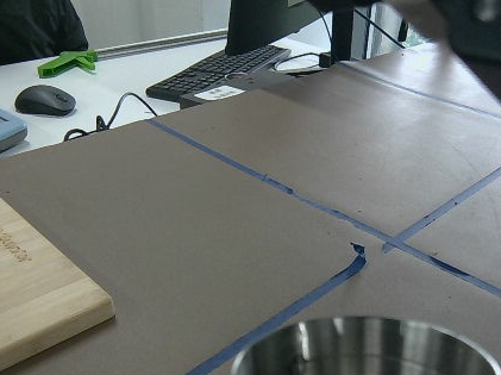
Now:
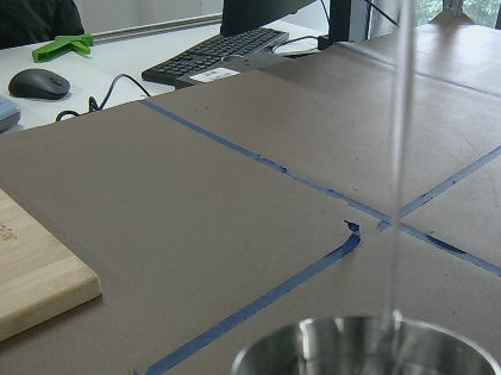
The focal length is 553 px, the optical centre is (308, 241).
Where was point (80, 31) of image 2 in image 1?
[84, 46]
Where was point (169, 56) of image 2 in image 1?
[173, 73]
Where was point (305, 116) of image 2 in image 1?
[309, 136]
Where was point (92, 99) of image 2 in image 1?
[99, 118]
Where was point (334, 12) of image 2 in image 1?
[336, 30]
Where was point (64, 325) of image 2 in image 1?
[79, 346]
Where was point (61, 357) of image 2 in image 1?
out of view
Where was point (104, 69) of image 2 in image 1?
[109, 86]
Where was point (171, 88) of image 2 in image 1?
[177, 106]
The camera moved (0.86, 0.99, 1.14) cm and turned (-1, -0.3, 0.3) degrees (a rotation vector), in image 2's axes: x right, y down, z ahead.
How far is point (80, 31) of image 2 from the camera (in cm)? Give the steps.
Same point in image 1: (84, 46)
Lens distortion: small
Corrected for the turn = (84, 46) rotated by (1, 0.3, -0.3) degrees = (85, 37)
Disparity in y = 37 − 31 = 6 px, too small to triangulate
Depth by eye ≈ 149.7 cm
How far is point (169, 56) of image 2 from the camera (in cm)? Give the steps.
Same point in image 1: (173, 73)
Lens distortion: small
Corrected for the turn = (173, 73) rotated by (1, 0.3, -0.3) degrees = (174, 63)
Disparity in y = 63 − 56 = 7 px, too small to triangulate
Depth by eye ≈ 121.9 cm
